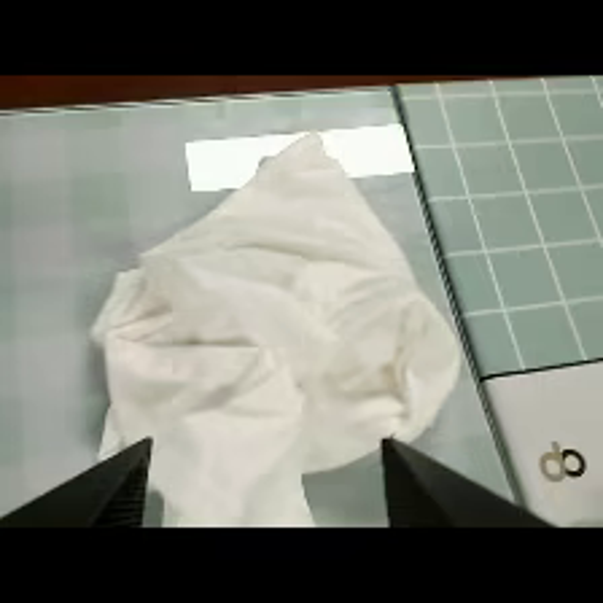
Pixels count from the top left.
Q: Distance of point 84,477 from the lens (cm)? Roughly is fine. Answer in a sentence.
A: Looking through the camera, point 84,477 is about 16 cm away.
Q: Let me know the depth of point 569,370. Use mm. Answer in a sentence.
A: In this image, the depth of point 569,370 is roughly 454 mm.
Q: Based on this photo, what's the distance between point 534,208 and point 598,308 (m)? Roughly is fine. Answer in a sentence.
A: The distance separating point 534,208 and point 598,308 is roughly 0.09 m.
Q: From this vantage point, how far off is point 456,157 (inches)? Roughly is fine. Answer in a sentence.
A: The camera is separated from point 456,157 by 20 in.
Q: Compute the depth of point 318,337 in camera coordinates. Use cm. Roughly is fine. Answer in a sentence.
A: Point 318,337 lies at roughly 41 cm from the camera.
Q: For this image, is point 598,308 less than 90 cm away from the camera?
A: Yes
